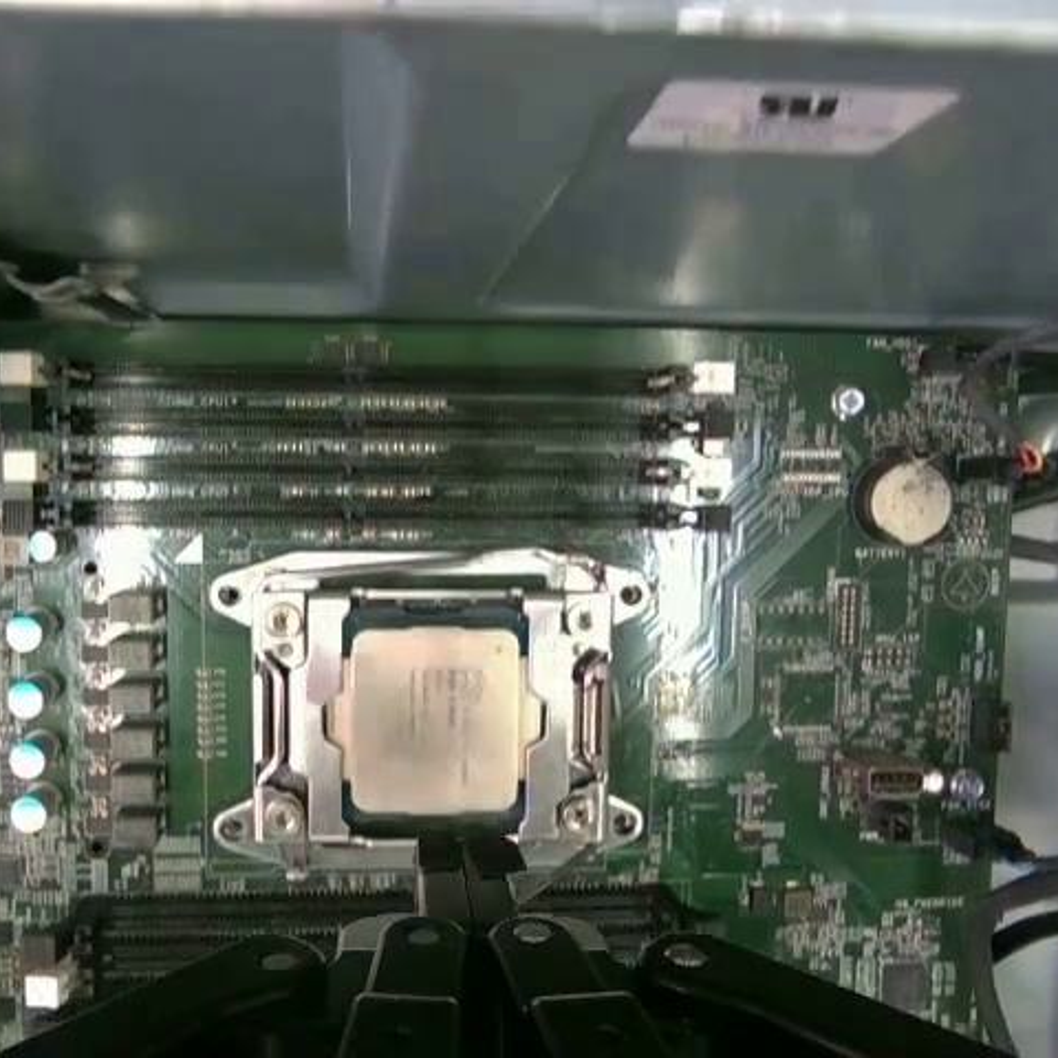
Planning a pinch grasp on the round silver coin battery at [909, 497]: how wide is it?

Around 2.1 centimetres across.

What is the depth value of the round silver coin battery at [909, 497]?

Maybe 20.5 centimetres.

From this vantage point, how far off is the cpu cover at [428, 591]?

It's 20.1 centimetres away.

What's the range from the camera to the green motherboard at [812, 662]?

I'd estimate 21.3 centimetres.

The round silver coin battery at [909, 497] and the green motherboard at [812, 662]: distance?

Roughly 4.5 centimetres.

